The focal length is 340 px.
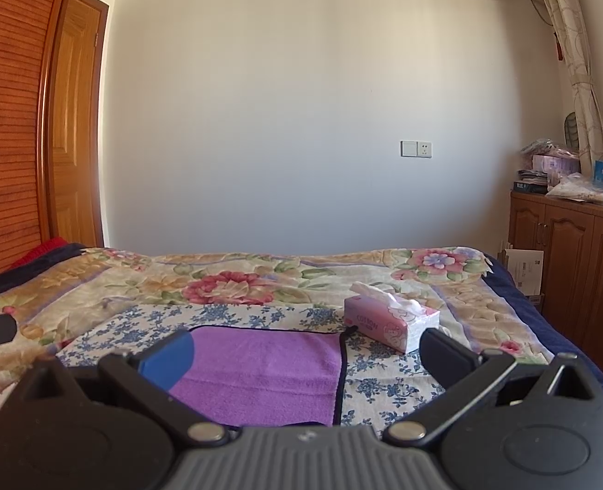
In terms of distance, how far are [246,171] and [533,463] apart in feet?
5.98

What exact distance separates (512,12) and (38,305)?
99.80 inches

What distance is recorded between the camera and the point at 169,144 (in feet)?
5.88

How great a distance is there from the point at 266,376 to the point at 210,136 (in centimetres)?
159.6

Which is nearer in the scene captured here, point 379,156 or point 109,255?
point 109,255

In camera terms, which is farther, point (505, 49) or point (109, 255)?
point (505, 49)

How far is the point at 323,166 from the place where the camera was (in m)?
1.73

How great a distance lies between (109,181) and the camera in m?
1.88

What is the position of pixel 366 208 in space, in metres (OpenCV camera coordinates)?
(0.336, -0.190, 1.752)

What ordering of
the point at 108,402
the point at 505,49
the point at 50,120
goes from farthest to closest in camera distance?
the point at 505,49 → the point at 50,120 → the point at 108,402

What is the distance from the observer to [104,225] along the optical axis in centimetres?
192.0

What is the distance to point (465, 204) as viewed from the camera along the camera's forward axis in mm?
1681

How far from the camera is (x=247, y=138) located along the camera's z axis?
174.2cm

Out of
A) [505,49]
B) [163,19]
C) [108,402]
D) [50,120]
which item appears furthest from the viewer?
[163,19]

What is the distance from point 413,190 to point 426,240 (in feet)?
0.90

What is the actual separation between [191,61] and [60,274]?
1426 mm

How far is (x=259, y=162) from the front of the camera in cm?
176.3

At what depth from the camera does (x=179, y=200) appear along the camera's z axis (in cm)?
185.6

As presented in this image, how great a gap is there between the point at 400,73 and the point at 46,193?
169.6 cm

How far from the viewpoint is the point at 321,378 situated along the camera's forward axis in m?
0.43

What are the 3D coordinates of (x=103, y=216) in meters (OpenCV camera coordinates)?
(-1.262, -0.184, 1.911)

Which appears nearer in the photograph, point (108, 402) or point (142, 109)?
point (108, 402)

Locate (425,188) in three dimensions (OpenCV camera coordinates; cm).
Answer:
(64.7, -29.7, 169.3)
